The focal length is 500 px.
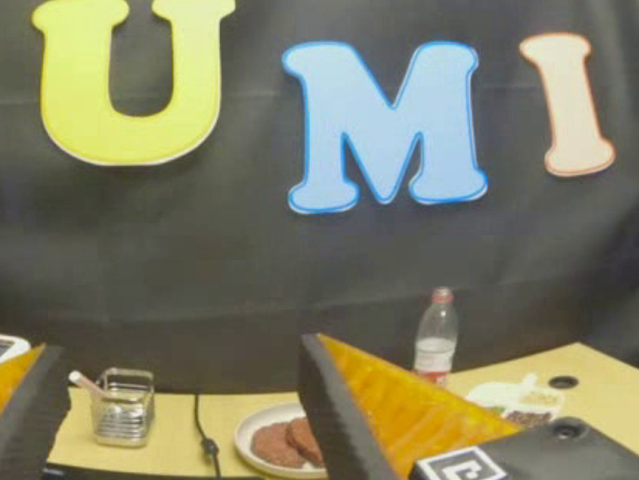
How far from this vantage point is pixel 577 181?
0.921 meters

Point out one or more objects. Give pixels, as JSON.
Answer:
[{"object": "black cord", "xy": [205, 437]}]

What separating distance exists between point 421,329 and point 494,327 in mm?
226

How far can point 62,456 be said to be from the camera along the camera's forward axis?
22.94 inches

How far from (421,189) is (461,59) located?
29.0cm

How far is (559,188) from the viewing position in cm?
91.2

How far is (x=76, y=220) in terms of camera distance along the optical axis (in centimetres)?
73.5

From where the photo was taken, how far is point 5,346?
0.565 meters

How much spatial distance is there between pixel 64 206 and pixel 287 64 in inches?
18.39

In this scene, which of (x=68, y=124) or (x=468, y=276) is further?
(x=468, y=276)

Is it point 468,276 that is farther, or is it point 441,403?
point 468,276

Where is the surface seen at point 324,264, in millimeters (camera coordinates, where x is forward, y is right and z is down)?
(844, 9, 47)

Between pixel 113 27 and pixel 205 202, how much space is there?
1.233 feet

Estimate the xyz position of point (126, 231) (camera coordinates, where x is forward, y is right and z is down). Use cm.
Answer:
(76.0, -31.1, -0.9)

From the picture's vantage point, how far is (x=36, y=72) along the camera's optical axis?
67.9 centimetres

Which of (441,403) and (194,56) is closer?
(441,403)

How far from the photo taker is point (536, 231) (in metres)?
0.908

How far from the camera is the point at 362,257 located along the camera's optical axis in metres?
0.854
